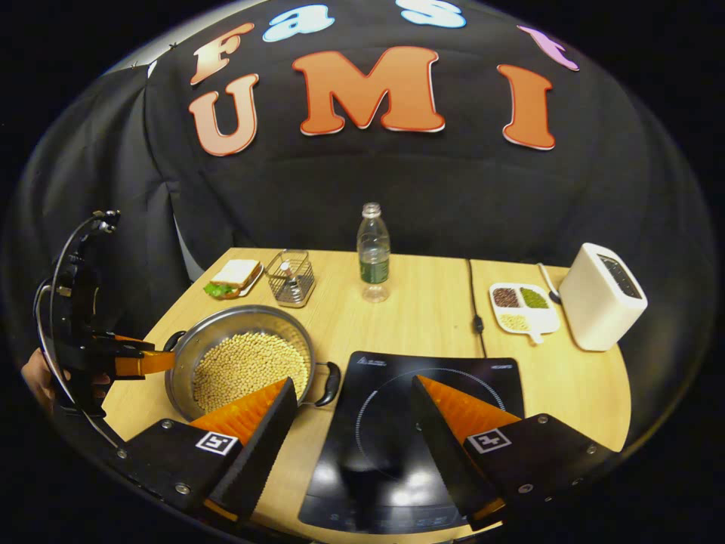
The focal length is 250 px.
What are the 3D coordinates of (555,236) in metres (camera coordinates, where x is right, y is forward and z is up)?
(0.574, 0.537, 0.121)

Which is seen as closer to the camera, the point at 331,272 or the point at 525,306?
the point at 525,306

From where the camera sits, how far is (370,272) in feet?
1.459

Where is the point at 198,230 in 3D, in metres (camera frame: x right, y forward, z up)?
(-0.539, 0.653, 0.162)

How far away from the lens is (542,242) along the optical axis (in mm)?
564

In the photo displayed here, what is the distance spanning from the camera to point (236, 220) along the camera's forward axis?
668 millimetres

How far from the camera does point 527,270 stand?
543 millimetres

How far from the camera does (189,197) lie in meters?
0.572

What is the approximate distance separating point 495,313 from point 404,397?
25.7 centimetres

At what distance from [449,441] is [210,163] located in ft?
2.516

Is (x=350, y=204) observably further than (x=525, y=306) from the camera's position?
Yes

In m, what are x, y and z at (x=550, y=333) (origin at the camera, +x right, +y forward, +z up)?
(0.386, 0.363, -0.137)

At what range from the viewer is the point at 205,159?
1.638 ft

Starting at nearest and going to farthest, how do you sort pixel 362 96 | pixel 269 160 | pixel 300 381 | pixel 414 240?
pixel 300 381 → pixel 362 96 → pixel 269 160 → pixel 414 240

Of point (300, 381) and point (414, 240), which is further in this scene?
point (414, 240)

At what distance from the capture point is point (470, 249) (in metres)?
0.639

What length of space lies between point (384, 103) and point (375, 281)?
1.483ft

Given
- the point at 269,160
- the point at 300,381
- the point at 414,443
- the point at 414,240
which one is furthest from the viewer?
the point at 414,240

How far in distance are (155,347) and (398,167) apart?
2.486 feet

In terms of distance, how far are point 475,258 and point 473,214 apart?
15.5 centimetres

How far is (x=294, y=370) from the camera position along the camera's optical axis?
0.325m

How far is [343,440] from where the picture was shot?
0.845 feet

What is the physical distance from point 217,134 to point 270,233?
388mm
